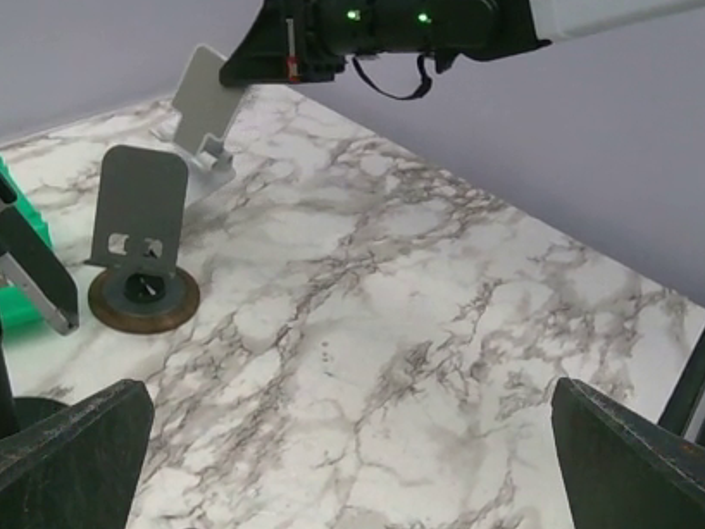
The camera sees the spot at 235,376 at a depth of 21.6 inches.
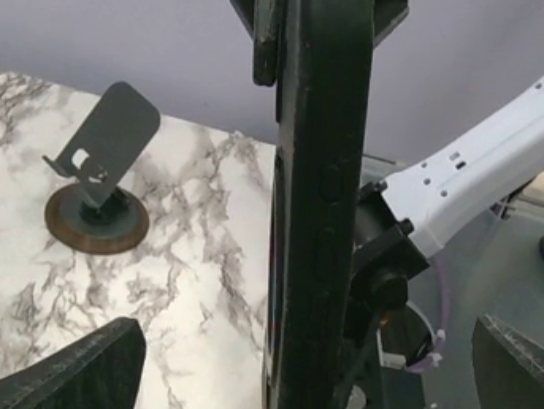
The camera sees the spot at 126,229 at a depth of 23.7 inches.
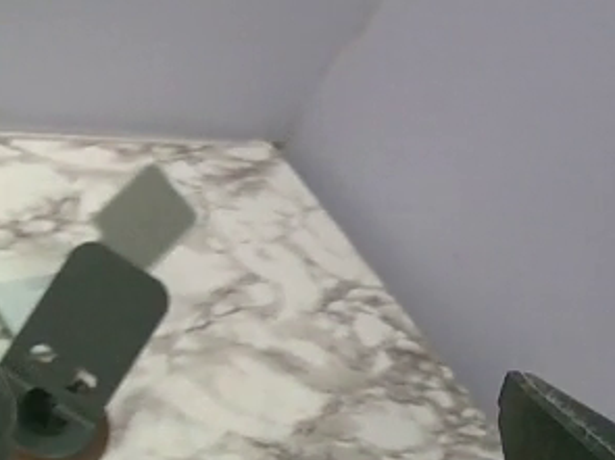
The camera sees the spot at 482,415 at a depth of 32.1 inches.
